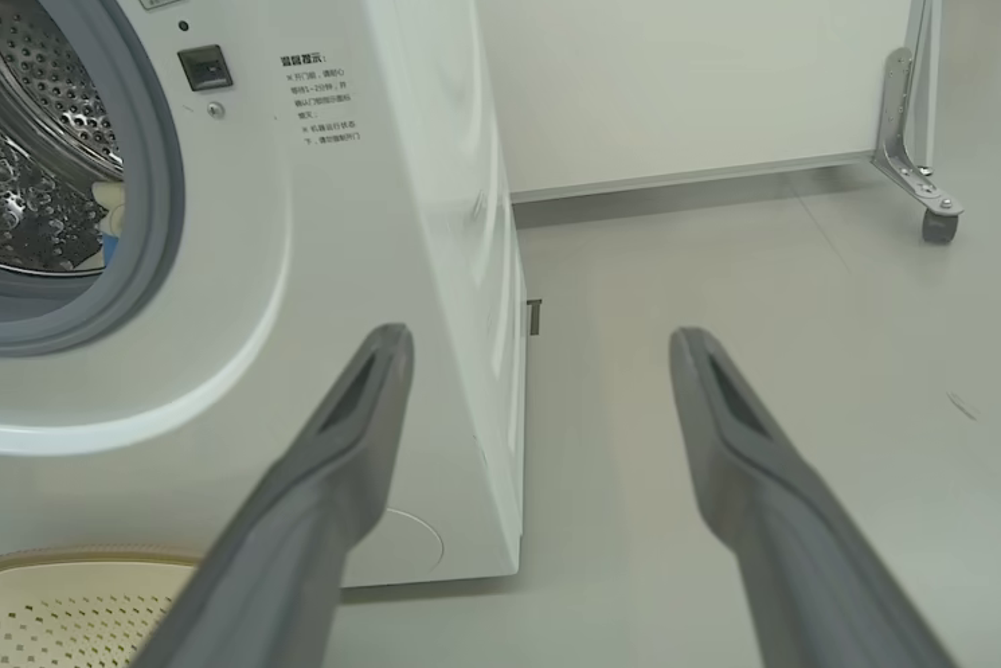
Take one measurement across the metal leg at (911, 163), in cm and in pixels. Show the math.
Actual size ≈ 26.7 cm
Endpoints: (883, 77), (936, 241)
Apparent size = √((936 - 883)² + (241 - 77)²) = 172 px
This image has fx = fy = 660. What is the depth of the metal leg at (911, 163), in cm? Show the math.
Distance from the camera = focal length · actual size / apparent size = 660 · 26.7 / 172 = 102.5 cm
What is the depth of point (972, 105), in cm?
133.3
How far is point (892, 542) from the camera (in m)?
0.573
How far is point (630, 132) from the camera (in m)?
1.029
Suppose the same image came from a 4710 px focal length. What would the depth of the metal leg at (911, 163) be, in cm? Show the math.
Distance from the camera = focal length · actual size / apparent size = 4710 · 26.7 / 172 = 731.1 cm
